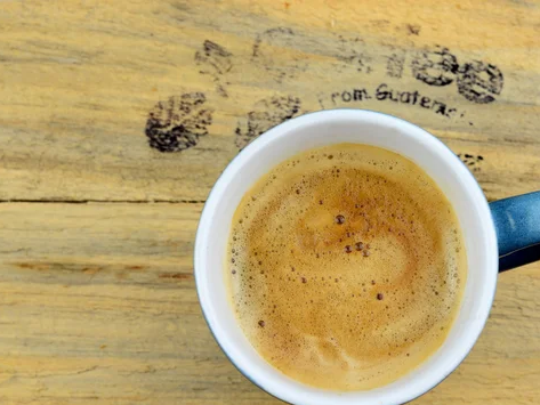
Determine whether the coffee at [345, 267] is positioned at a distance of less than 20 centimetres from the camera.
No.
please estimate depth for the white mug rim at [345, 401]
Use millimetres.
280
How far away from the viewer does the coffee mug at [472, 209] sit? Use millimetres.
284
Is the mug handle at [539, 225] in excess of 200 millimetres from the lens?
Yes.
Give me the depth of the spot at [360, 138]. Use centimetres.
29.9
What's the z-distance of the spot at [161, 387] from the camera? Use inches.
13.0
